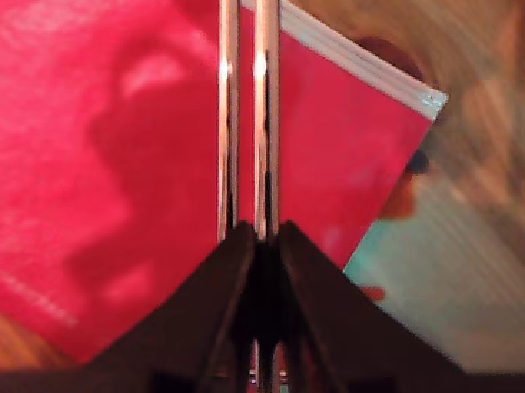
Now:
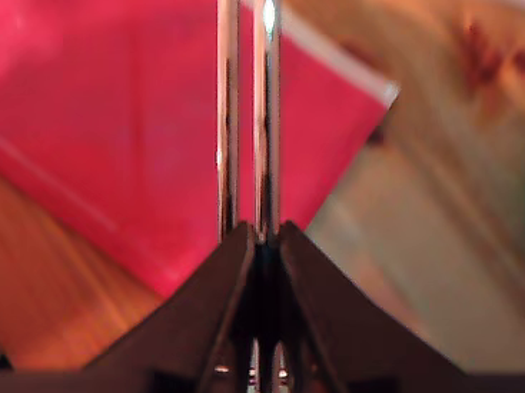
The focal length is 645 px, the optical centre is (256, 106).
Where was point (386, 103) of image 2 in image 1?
[431, 114]
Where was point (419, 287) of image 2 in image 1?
[484, 360]
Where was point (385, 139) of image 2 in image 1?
[429, 162]
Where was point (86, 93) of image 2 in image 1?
[24, 142]
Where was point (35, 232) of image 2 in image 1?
out of view
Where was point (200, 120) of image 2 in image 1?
[177, 163]
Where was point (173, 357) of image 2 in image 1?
on the gripper
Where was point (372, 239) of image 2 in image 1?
[417, 301]
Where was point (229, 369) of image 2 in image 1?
on the gripper
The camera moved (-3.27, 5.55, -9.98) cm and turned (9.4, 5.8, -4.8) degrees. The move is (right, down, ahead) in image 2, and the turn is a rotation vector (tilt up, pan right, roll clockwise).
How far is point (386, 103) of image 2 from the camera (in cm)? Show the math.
Match in image 1: (431, 114)
Lens distortion: small
Without the rotation = (431, 114) rotated by (-9.4, -5.8, 4.8) degrees = (359, 232)
Disparity in y = 232 - 103 = 129 px
Pixels from centre = 232 - 106 = 126 px
Depth = (focal length × move down - pixels from centre × move ahead) / disparity = (645 × 5.55 - 126 × (-9.98)) / 129 = (3579.75 - (-1257.48)) / 129 = 4837.23 / 129 = 37.5 cm
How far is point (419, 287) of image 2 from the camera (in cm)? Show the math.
Match in image 1: (484, 360)
Lens distortion: small
Without the rotation = (484, 360) rotated by (-9.4, -5.8, 4.8) degrees = (401, 499)
Disparity in y = 499 - 287 = 212 px
Pixels from centre = 499 - 106 = 393 px
Depth = (focal length × move down - pixels from centre × move ahead) / disparity = (645 × 5.55 - 393 × (-9.98)) / 212 = (3579.75 - (-3922.14)) / 212 = 7501.89 / 212 = 35.4 cm
